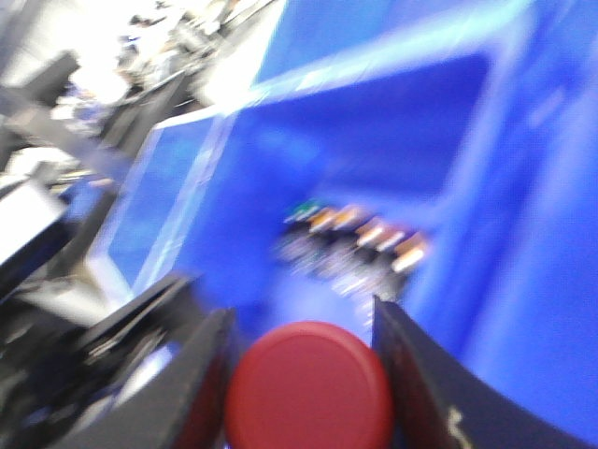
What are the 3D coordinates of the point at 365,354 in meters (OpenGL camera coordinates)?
(0.013, -0.029, -0.095)

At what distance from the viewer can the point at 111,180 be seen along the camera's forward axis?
98.5 cm

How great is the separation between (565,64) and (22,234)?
286 millimetres

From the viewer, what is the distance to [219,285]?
617 mm

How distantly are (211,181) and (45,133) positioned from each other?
0.529 meters

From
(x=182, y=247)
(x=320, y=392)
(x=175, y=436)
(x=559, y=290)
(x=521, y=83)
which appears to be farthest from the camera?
(x=182, y=247)

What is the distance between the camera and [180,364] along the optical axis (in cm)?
8.7

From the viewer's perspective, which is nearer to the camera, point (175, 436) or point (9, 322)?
point (175, 436)

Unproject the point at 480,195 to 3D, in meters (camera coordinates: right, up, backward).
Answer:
(0.088, 0.009, -0.227)

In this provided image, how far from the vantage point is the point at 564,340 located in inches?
7.54

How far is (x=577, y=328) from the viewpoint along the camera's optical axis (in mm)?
195

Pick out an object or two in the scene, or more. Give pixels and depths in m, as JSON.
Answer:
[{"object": "crate", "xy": [392, 141], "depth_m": 0.453}]

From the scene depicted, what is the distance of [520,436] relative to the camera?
62 millimetres

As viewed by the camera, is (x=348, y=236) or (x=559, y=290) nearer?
(x=559, y=290)

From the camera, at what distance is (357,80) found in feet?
1.158

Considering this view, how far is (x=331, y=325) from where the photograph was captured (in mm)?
101

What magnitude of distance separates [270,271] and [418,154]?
0.283 meters

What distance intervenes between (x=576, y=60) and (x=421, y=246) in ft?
0.659
